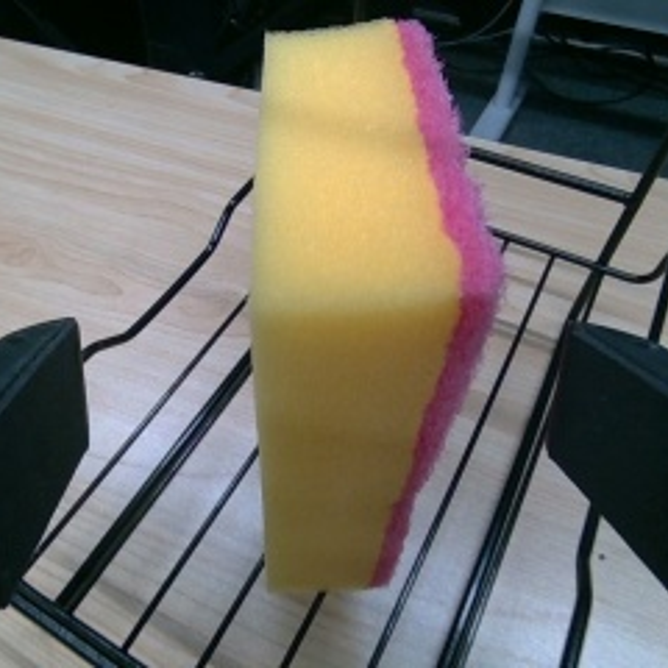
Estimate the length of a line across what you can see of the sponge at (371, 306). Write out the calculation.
True span ~ 2.9 cm
Opposite edges: (251, 306), (496, 306)
Apparent span = 496 - 251 = 245 px
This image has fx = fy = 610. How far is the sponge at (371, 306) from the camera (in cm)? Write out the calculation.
Depth = focal length * true span / apparent span = 610 * 2.9 / 245 = 7.2 cm
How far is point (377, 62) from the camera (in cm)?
10.4
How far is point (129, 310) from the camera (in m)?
0.263
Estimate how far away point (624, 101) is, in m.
1.521
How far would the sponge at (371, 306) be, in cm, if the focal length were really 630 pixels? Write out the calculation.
Depth = focal length * true span / apparent span = 630 * 2.9 / 245 = 7.5 cm
